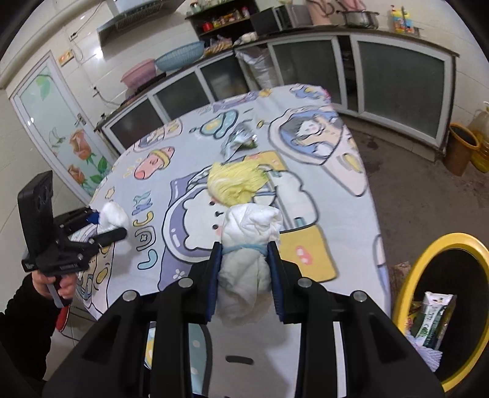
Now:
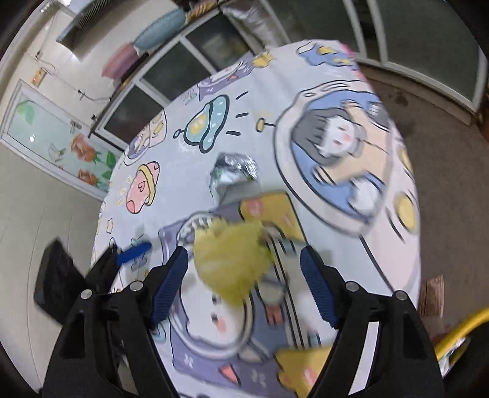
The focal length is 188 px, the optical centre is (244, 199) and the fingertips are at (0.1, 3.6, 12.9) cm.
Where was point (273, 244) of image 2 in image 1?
[267, 172]
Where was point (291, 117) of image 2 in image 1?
[280, 120]
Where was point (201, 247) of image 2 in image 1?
[216, 172]
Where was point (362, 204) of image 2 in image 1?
[321, 152]
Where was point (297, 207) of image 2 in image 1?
[282, 156]
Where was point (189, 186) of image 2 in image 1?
[202, 156]
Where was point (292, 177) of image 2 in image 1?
[279, 144]
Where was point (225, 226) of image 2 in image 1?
[233, 164]
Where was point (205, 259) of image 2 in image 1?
[218, 177]
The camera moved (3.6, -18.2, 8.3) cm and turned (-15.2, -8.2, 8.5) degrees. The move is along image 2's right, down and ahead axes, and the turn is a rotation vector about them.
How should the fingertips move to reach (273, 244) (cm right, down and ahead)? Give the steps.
Match in image 1: (267, 172)
Lens distortion: small
Without the rotation = (267, 172) rotated by (15.2, 8.2, -8.5) degrees = (289, 111)
Parallax in y = 111 - 244 = -133 px
Pixels from centre = 111 - 199 = -88 px
Depth = (focal length * move down - pixels from centre * move ahead) / parallax = (188 * (-18.2) - (-88) * 8.3) / (-133) = (-3421.6 - (-730.4)) / (-133) = -2691.2 / (-133) = 20.2 cm
Right of the camera ~ 3.2 cm
Down from the camera ~ 5.0 cm
From the fingertips = (right, down, depth) - fingertips = (3.2, 5.0, 20.2) - (0.1, 3.6, 12.9) = (3.1, 1.4, 7.3) cm
Between the fingers? no
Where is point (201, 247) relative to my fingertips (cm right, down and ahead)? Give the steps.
Match in image 1: (216, 172)
Lens distortion: small
Without the rotation = (216, 172) rotated by (15.2, 8.2, -8.5) degrees = (234, 121)
Parallax in y = 121 - 247 = -126 px
Pixels from centre = 121 - 199 = -78 px
Depth = (focal length * move down - pixels from centre * move ahead) / parallax = (188 * (-18.2) - (-78) * 8.3) / (-126) = (-3421.6 - (-647.4)) / (-126) = -2774.2 / (-126) = 22.0 cm
Right of the camera ~ -5.3 cm
Down from the camera ~ 5.9 cm
From the fingertips = (right, down, depth) - fingertips = (-5.3, 5.9, 22.0) - (0.1, 3.6, 12.9) = (-5.4, 2.3, 9.1) cm
Between the fingers? no
